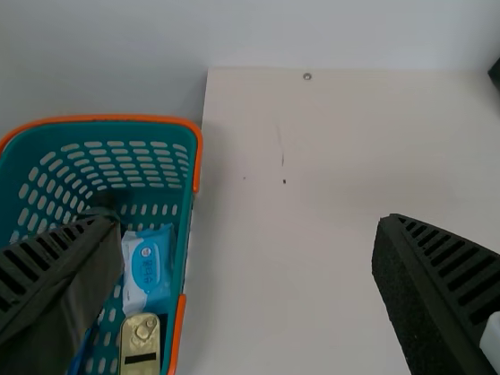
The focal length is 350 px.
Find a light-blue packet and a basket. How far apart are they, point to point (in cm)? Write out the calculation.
Light-blue packet: at (147, 248), depth: about 54.4 cm
Basket: at (45, 171), depth: about 51.5 cm
Offset across the image: about 18.6 cm
Depth offset = 54.4 - 51.5 = 2.9 cm
Distance = sqrt(offset across the image^2 + depth offset^2) = sqrt(18.6^2 + 2.9^2) = 18.8 cm
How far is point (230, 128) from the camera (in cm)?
54.3
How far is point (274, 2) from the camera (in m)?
0.498
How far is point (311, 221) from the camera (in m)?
0.474
